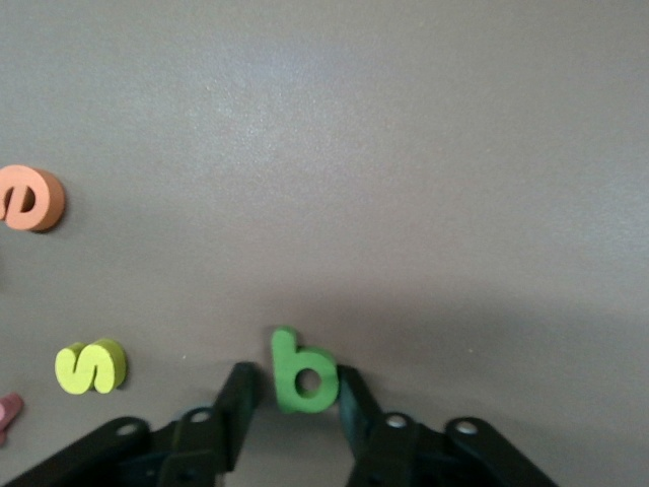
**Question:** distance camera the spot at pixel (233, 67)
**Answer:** ~15 cm

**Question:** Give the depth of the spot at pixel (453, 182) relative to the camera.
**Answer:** ~15 cm

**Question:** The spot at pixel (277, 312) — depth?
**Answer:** ~16 cm

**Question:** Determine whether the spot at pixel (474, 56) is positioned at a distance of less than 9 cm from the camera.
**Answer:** no

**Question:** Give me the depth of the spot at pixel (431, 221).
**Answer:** ~15 cm

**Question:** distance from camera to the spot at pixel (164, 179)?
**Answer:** ~16 cm

